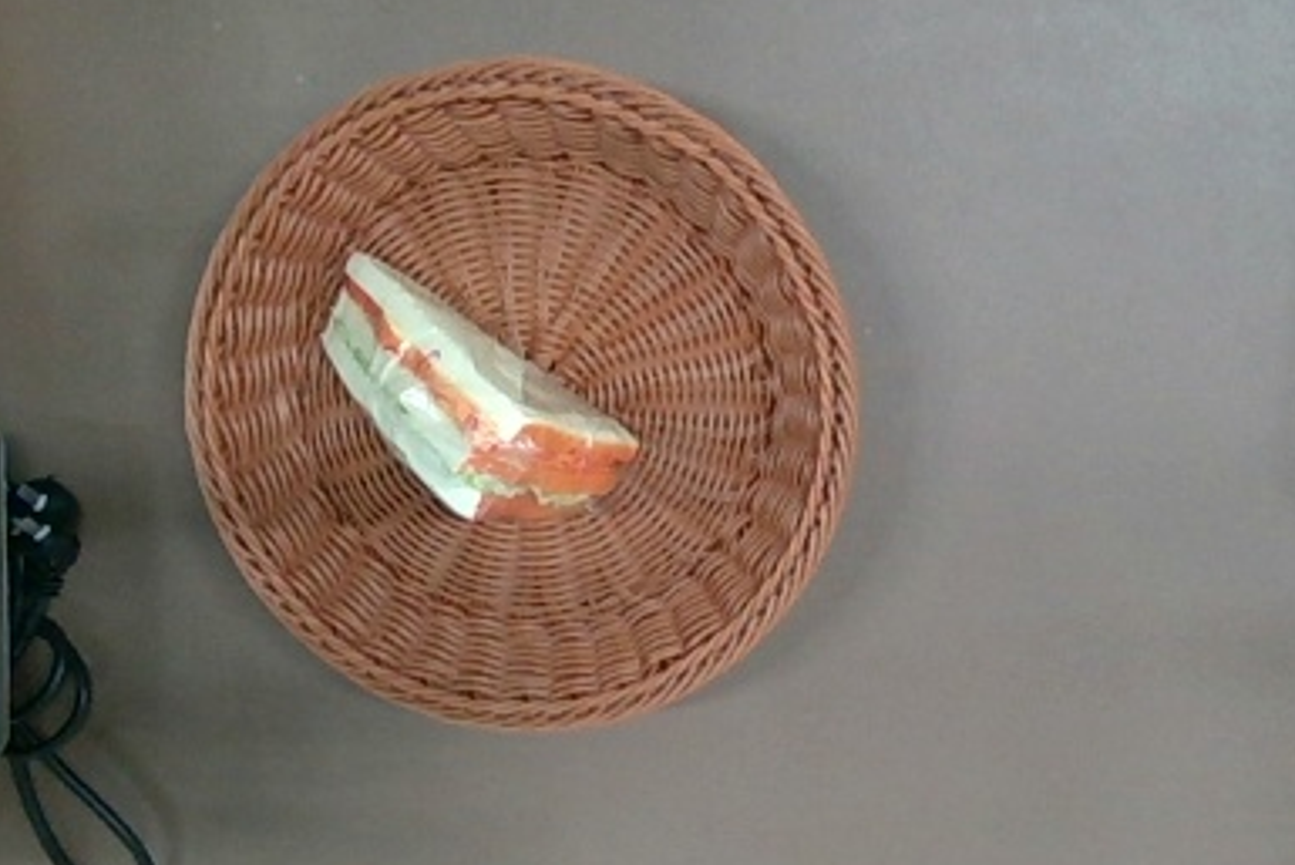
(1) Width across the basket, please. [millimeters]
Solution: 293 millimeters
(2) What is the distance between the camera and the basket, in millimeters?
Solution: 591 millimeters
